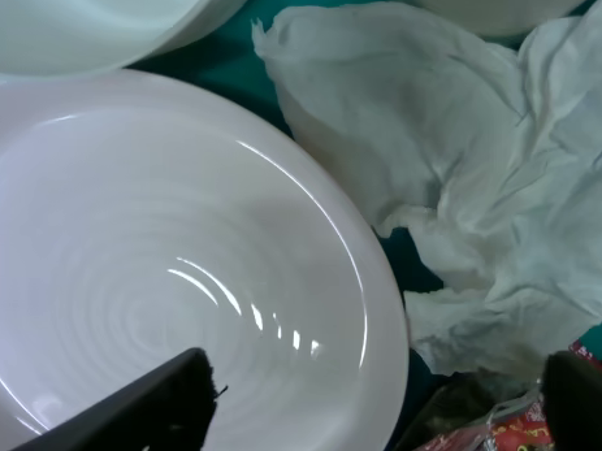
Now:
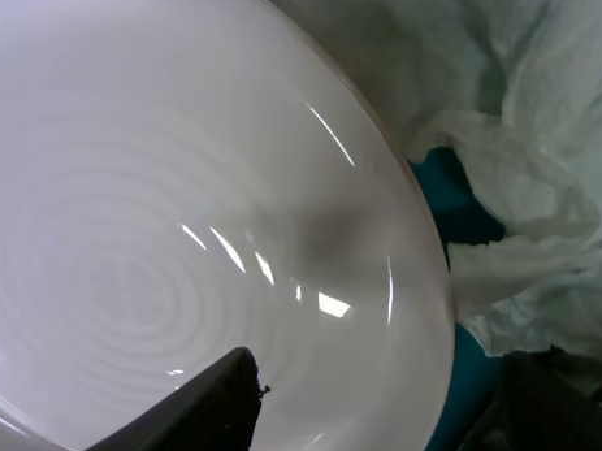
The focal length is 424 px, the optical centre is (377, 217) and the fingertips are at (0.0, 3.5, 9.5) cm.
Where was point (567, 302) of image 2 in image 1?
[490, 335]
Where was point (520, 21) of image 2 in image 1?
[448, 159]
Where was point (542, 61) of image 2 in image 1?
[461, 182]
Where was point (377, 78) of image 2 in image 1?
[360, 183]
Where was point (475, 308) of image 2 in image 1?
[423, 337]
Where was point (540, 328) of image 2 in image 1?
[471, 354]
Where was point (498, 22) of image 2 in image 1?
[435, 158]
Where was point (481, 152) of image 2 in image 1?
[425, 232]
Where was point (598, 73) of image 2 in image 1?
[495, 189]
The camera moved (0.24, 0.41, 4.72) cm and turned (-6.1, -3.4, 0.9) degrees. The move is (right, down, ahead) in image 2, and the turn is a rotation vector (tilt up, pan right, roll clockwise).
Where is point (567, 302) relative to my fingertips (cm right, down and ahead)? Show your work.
In image 1: (490, 335)
Lens distortion: small
With the camera's turn undone = (490, 335) rotated by (6.1, 3.4, -0.9) degrees = (516, 287)
Shift in x = 516 − 567 = -51 px
Pixels from centre = 516 − 377 = 139 px
Depth = (focal length × move right − pixels from centre × move ahead) ÷ shift = (424 × 0.24 − 139 × 4.72) ÷ (-51) = (101.76 − 656.08) ÷ (-51) = -554.32 ÷ (-51) = 10.9 cm
Right of the camera = (x − centre x) × depth ÷ focal length = (567 − 377) × 10.9 ÷ 424 = 4.9 cm
Down from the camera = (y − centre y) × depth ÷ focal length = (302 − 217) × 10.9 ÷ 424 = 2.2 cm
From the fingertips = (right, down, depth) − fingertips = (4.9, 2.2, 10.9) − (0.0, 3.5, 9.5) = (4.9, -1.3, 1.4) cm
Between the fingers? no
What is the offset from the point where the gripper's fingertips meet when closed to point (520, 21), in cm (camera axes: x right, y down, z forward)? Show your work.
In image 1: (448, 159)
Lens distortion: small
With the camera's turn undone = (448, 159) rotated by (6.1, 3.4, -0.9) degrees = (475, 110)
Shift in y = 110 − 21 = 89 px
Pixels from centre = 110 − 217 = -107 px
Depth = (focal length × move down − pixels from centre × move ahead) ÷ shift = (424 × 0.41 − (-107) × 4.72) ÷ 89 = (173.84 − (-505.04)) ÷ 89 = 678.88 ÷ 89 = 7.6 cm
Right of the camera = (x − centre x) × depth ÷ focal length = (520 − 377) × 7.6 ÷ 424 = 2.6 cm
Down from the camera = (y − centre y) × depth ÷ focal length = (21 − 217) × 7.6 ÷ 424 = -3.5 cm
From the fingertips = (right, down, depth) − fingertips = (2.6, -3.5, 7.6) − (0.0, 3.5, 9.5) = (2.6, -7.0, -1.9) cm
Between the fingers? no
